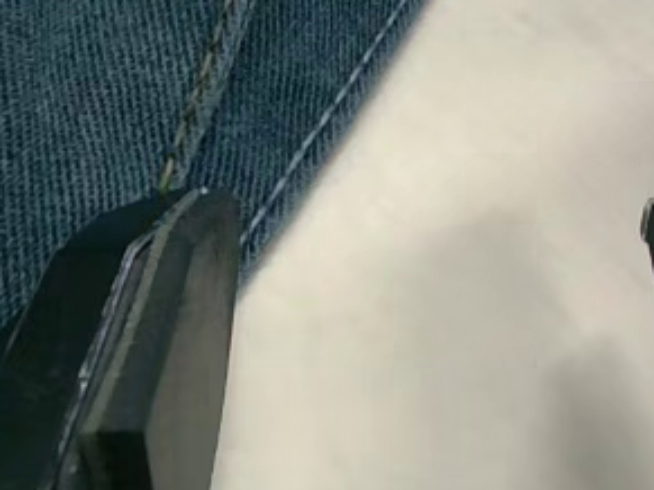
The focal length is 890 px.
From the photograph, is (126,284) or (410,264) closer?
(126,284)

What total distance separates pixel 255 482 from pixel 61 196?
0.037 m

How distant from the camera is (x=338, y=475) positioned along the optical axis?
9.8 cm

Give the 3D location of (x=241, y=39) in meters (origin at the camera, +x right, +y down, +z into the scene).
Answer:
(-0.011, -0.026, 0.111)

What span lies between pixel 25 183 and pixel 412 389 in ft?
0.160

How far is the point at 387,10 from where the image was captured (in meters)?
0.126

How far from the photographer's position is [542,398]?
0.352 ft

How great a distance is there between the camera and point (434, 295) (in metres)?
0.111

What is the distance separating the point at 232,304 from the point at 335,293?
0.047ft

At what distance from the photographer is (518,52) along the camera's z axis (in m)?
0.134

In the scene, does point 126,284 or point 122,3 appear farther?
point 122,3

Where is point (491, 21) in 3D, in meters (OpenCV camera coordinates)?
(0.026, -0.035, 0.135)

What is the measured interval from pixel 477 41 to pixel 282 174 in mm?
43

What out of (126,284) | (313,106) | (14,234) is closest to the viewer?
(126,284)

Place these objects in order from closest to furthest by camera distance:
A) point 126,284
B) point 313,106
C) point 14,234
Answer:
point 126,284
point 14,234
point 313,106

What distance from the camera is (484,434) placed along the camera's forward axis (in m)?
0.104

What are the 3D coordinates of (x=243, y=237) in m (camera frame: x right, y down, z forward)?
(-0.010, -0.001, 0.104)

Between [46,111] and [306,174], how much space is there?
0.031 m

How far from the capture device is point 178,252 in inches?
2.94

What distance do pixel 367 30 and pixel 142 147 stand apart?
1.54 inches

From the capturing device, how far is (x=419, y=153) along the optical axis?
0.392 feet

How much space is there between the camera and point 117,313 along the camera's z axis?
6.8cm

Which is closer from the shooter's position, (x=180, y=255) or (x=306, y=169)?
(x=180, y=255)
